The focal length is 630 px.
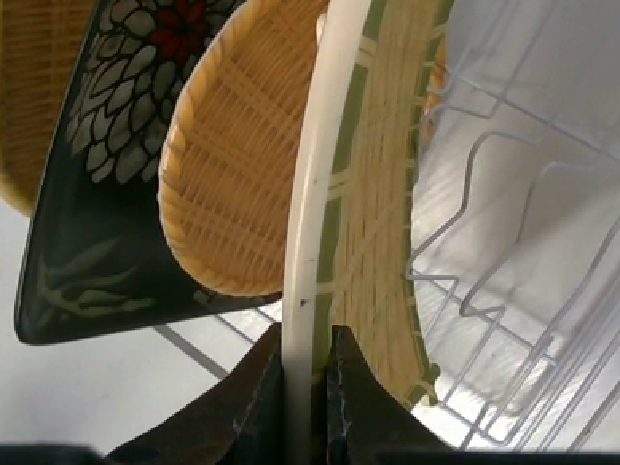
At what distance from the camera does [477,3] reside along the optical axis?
14.01 inches

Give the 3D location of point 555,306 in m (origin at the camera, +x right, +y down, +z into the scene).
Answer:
(0.142, 0.043, 0.355)

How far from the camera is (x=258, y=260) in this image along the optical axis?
12.38 inches

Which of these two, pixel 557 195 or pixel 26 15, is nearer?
pixel 26 15

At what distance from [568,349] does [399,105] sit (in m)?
0.220

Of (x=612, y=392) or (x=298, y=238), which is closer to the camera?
(x=298, y=238)

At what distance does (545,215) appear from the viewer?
1.153ft

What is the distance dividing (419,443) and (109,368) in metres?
0.483

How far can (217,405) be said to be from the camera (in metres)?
0.095

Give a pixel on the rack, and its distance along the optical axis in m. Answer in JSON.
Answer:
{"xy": [528, 190], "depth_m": 0.354}

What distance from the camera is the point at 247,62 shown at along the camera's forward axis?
24.8 cm

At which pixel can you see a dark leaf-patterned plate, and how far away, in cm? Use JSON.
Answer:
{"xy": [121, 125], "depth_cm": 25.5}

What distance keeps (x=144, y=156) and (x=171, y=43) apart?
0.049 meters

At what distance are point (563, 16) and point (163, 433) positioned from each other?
330 millimetres

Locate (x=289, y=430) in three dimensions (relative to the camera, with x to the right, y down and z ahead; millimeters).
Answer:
(-4, 37, 114)

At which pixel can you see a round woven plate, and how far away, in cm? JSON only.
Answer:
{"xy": [243, 156], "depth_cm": 27.6}

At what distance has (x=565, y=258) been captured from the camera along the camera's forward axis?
13.74 inches

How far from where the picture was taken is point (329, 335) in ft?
0.381

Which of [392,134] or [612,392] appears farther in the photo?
[612,392]

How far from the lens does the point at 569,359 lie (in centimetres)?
35.4
